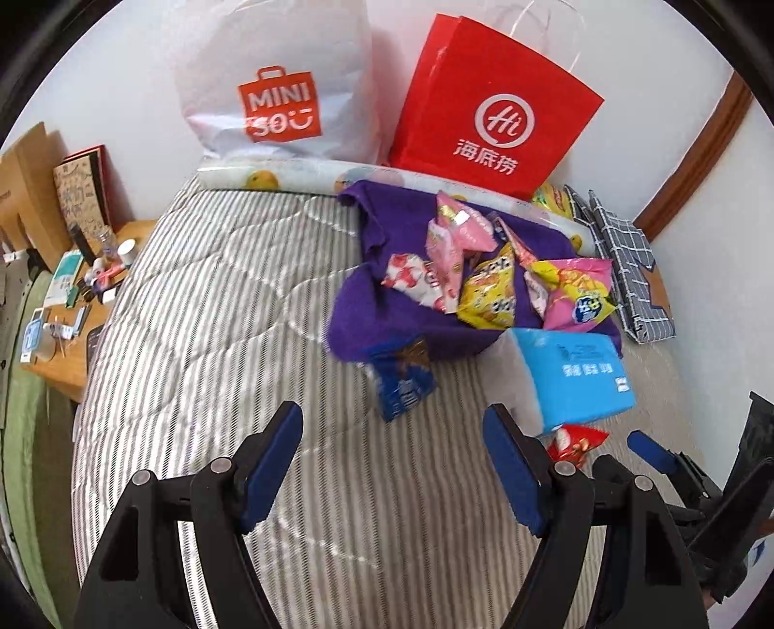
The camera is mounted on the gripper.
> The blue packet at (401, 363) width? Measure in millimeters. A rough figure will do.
38 mm
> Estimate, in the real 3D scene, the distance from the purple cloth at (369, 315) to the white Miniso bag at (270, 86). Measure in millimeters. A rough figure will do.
276 mm
